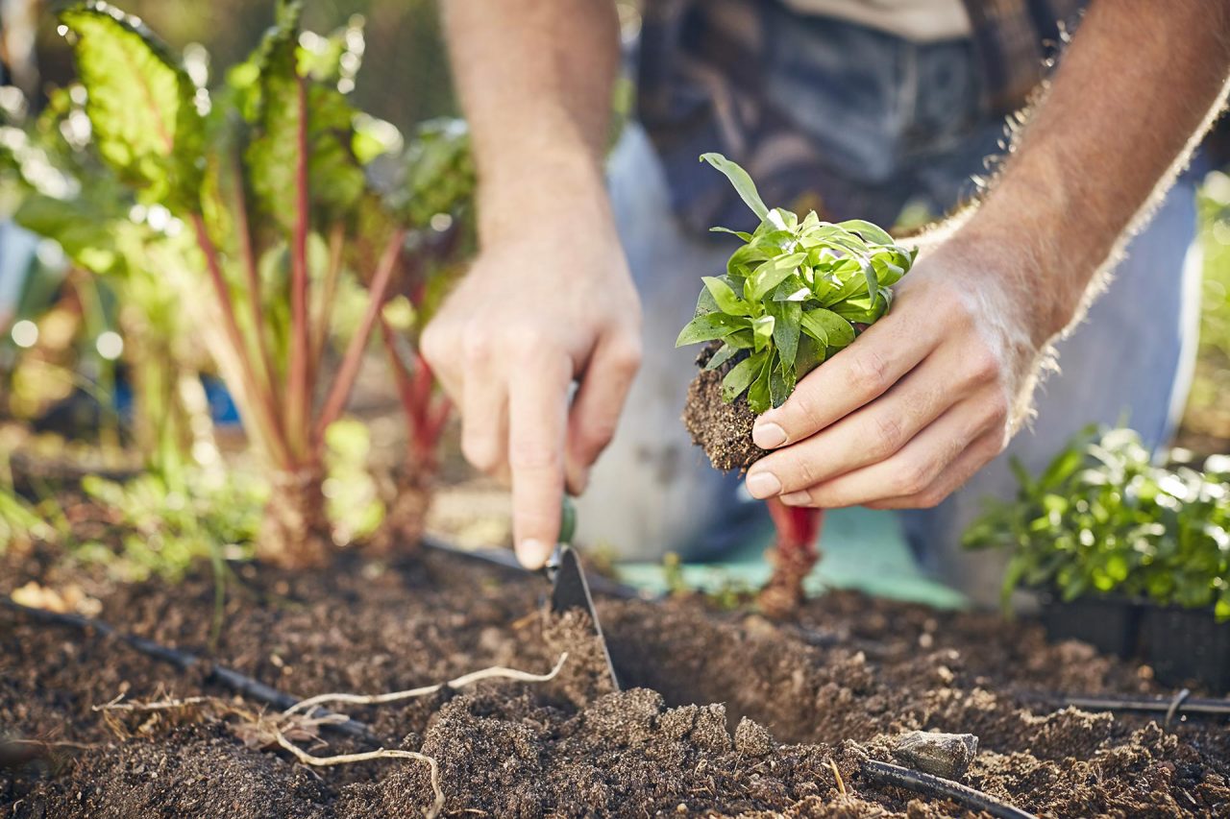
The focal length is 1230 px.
Report the depth value at the blue denim jeans located at (x=890, y=174).
92.7 centimetres
Camera-to-small stone in soil located at (x=938, y=753) range?
47.3 centimetres
So how far away from us is the spot at (x=686, y=526) in this picture?
93.2 centimetres
Checking: how far is the garden trowel located at (x=575, y=583) from my camera right now?
57.0 centimetres
The black plastic seedling tray located at (x=1094, y=622) is how far from the camera?
63.4 centimetres
What's the z-distance of the thin root on soil located at (x=431, y=688) from the camera?
53.8 centimetres
Along the viewing direction, how far away is the spot at (x=964, y=415)?
50.2 centimetres
Camera distance of the spot at (x=171, y=84)?
63.6 centimetres
